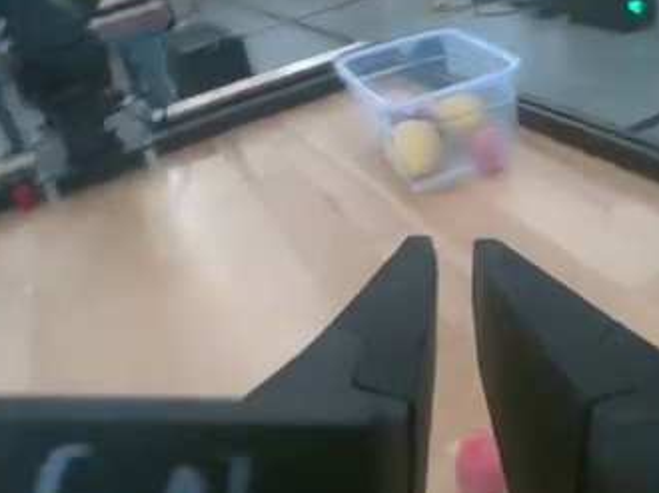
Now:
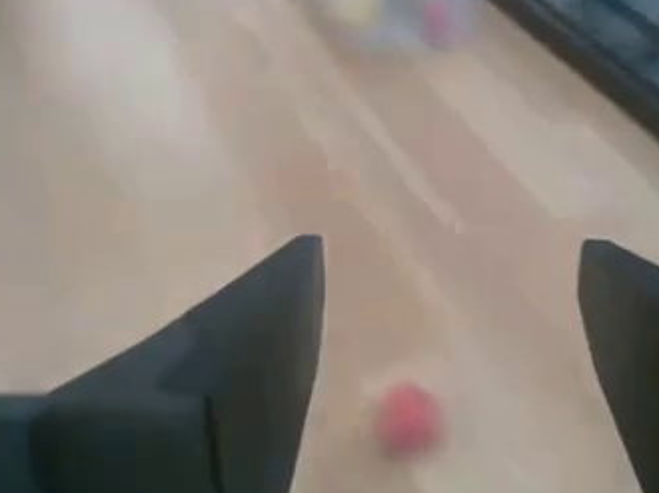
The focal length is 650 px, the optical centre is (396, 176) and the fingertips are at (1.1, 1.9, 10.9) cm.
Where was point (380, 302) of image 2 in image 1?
[455, 376]
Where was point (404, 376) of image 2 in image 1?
[483, 434]
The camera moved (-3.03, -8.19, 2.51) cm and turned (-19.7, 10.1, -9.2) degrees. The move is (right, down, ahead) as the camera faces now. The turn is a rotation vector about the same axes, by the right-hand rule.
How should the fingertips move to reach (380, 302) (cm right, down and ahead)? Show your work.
In image 1: (455, 376)
Lens distortion: small
Corrected for the turn = (455, 376) rotated by (19.7, -10.1, 9.2) degrees = (326, 145)
Parallax in y = 145 - 302 = -157 px
Pixels from centre = 145 - 176 = -31 px
Depth = (focal length · move down - pixels from centre · move ahead) / parallax = (650 · (-8.19) - (-31) · 2.51) / (-157) = (-5323.5 - (-77.81)) / (-157) = -5245.69 / (-157) = 33.4 cm
Right of the camera = (x - centre x) · depth / focal length = (380 - 396) · 33.4 / 650 = -0.8 cm
Down from the camera = (y - centre y) · depth / focal length = (302 - 176) · 33.4 / 650 = 6.5 cm
Offset = (right, down, depth) - fingertips = (-0.8, 6.5, 33.4) - (1.1, 1.9, 10.9) = (-1.9, 4.6, 22.5) cm
Would the fingertips close on that exact spot? no
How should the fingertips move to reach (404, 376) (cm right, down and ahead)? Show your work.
In image 1: (483, 434)
Lens distortion: small
Corrected for the turn = (483, 434) rotated by (19.7, -10.1, 9.2) degrees = (343, 199)
Parallax in y = 199 - 376 = -177 px
Pixels from centre = 199 - 176 = 23 px
Depth = (focal length · move down - pixels from centre · move ahead) / parallax = (650 · (-8.19) - 23 · 2.51) / (-177) = (-5323.5 - 57.73) / (-177) = -5381.23 / (-177) = 30.4 cm
Right of the camera = (x - centre x) · depth / focal length = (404 - 396) · 30.4 / 650 = 0.4 cm
Down from the camera = (y - centre y) · depth / focal length = (376 - 176) · 30.4 / 650 = 9.4 cm
Offset = (right, down, depth) - fingertips = (0.4, 9.4, 30.4) - (1.1, 1.9, 10.9) = (-0.7, 7.5, 19.5) cm
Would the fingertips close on that exact spot? no
